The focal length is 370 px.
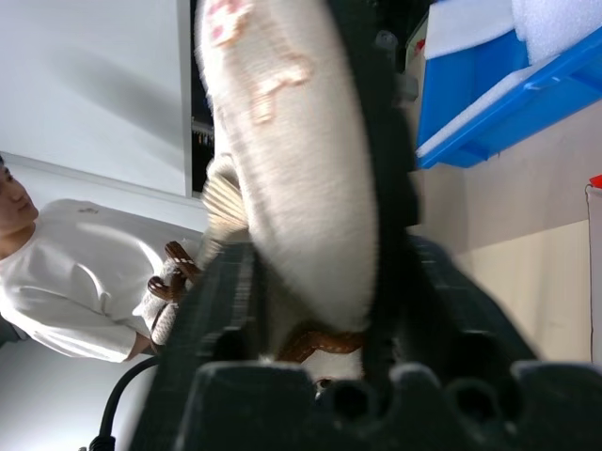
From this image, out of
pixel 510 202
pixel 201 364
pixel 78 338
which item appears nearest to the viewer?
pixel 201 364

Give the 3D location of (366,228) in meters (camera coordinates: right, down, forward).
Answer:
(0.013, 0.001, 0.073)

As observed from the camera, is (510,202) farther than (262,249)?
Yes

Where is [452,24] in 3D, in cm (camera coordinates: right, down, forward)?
(17.5, -22.4, 41.6)

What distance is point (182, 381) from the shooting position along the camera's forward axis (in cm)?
6.2

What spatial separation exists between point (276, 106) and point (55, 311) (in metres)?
0.990

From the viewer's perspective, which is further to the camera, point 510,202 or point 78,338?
point 78,338

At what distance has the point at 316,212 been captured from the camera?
7.1cm

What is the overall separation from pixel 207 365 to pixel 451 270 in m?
0.050

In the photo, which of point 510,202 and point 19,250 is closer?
point 510,202

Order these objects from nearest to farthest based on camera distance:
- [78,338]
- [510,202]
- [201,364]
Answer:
[201,364] → [510,202] → [78,338]

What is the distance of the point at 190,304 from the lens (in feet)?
0.221

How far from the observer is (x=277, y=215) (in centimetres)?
7.3

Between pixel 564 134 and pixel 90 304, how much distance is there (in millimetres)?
956

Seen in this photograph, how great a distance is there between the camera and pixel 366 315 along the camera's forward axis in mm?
79

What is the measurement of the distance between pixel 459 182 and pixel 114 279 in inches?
31.60

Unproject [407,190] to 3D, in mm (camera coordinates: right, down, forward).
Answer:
(23, -7, 76)

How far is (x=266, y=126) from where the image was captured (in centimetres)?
7.0

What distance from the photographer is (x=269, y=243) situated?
0.076m

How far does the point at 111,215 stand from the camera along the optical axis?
947 millimetres

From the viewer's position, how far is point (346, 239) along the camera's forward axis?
0.072m
